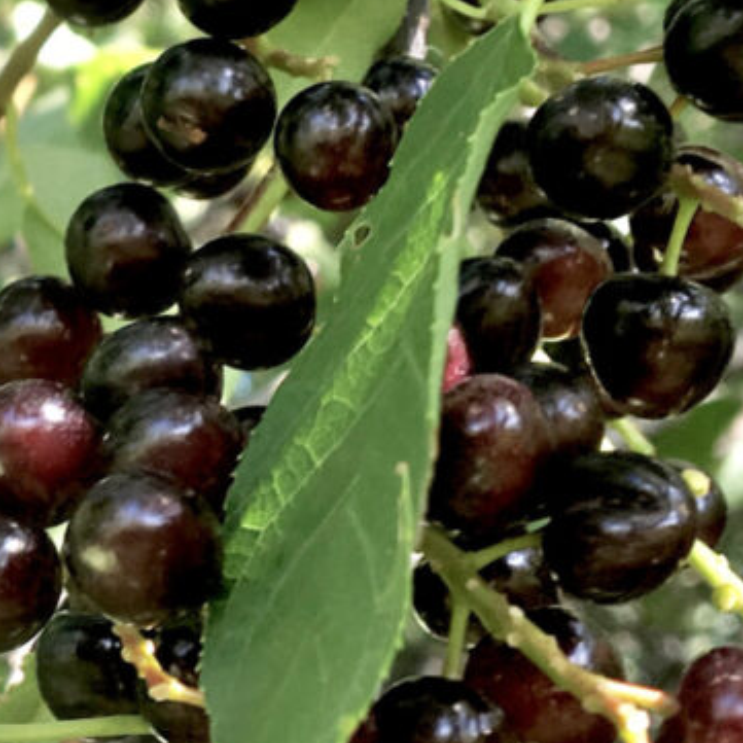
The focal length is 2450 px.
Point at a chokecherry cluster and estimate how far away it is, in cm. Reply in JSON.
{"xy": [250, 309], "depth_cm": 14.6}
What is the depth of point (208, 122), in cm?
15.3
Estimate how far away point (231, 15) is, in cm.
15.6
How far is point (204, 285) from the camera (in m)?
0.147
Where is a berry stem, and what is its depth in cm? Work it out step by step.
Position in the image: (534, 637)
Opposite edges: (420, 548), (663, 713)
Apparent span = sqrt((663 - 420)^2 + (713 - 548)^2) = 294 px
Physical span ≈ 1.6 cm
Distance = focal length * physical span / apparent span = 2450 * 1.6 / 294 = 13.3 cm
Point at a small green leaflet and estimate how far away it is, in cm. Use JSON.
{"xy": [346, 482], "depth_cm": 11.8}
